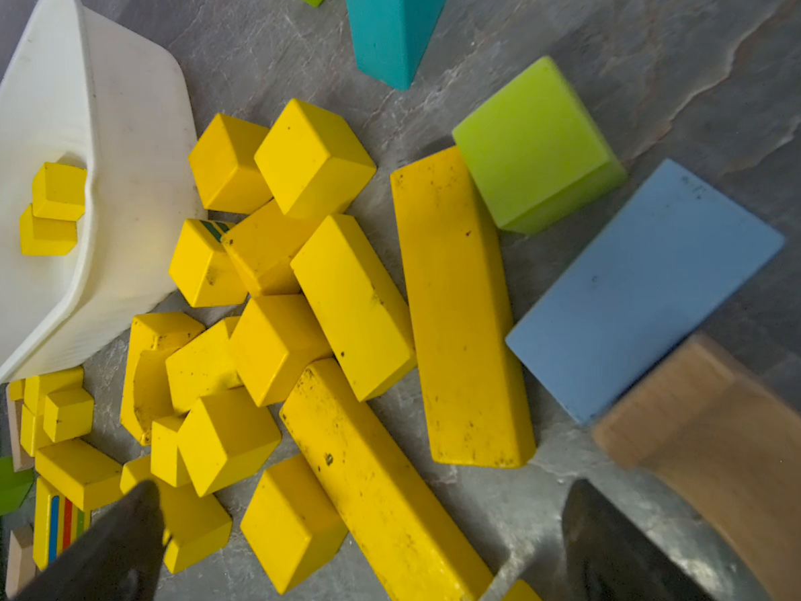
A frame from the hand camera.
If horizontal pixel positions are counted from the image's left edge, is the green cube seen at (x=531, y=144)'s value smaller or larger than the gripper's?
larger
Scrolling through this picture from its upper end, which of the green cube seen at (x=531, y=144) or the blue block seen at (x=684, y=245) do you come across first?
the green cube
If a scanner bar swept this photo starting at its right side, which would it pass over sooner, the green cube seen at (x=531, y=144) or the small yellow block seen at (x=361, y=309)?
the green cube
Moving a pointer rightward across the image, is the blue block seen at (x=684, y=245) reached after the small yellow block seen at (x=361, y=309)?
yes
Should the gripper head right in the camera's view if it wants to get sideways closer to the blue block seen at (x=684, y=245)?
yes
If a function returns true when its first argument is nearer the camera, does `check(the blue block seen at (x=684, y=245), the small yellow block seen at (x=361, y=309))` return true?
yes
